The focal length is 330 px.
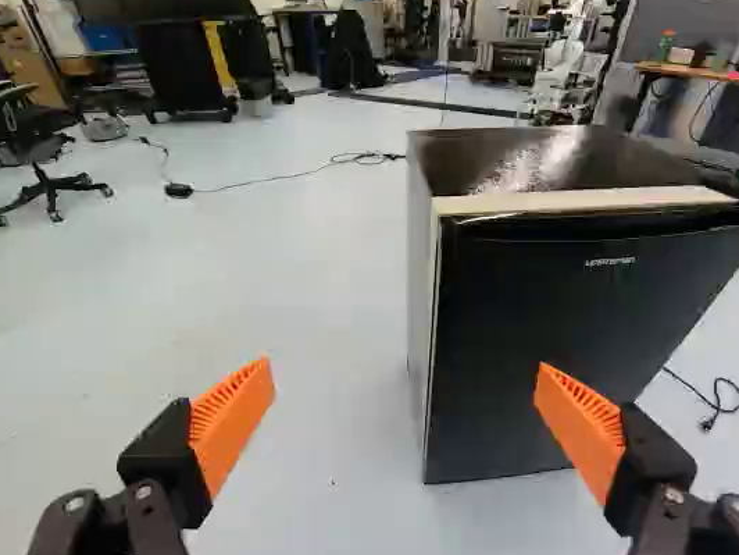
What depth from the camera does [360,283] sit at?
1.58 metres

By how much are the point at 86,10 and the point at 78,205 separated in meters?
2.02

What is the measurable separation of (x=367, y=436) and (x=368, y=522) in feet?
0.74

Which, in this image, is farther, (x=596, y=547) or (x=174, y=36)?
(x=174, y=36)

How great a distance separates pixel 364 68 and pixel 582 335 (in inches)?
228.53

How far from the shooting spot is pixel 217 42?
4.14m

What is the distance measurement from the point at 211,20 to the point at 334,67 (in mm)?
2411

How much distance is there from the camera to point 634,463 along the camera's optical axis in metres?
0.10

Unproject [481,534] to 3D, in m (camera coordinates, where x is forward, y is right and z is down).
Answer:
(0.742, 0.274, 0.634)

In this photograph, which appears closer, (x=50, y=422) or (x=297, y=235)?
(x=50, y=422)

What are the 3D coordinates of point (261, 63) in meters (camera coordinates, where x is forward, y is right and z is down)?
(4.021, -1.188, -2.402)

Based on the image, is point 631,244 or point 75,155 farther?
point 75,155

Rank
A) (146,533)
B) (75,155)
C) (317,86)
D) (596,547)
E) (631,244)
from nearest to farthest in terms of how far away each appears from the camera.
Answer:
1. (146,533)
2. (631,244)
3. (596,547)
4. (75,155)
5. (317,86)

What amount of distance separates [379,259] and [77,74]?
498.0 cm

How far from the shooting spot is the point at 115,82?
4.56 m

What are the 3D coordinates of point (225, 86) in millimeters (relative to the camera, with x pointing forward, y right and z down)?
(4469, -1758, -2353)

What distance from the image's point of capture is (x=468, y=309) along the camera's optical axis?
1.547 ft

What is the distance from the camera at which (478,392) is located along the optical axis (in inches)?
23.55

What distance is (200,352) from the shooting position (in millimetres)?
1301

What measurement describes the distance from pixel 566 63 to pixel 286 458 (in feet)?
9.89

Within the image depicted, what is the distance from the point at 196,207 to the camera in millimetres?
2316

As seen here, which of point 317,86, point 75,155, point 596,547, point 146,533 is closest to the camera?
point 146,533

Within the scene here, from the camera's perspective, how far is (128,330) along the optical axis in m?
1.43
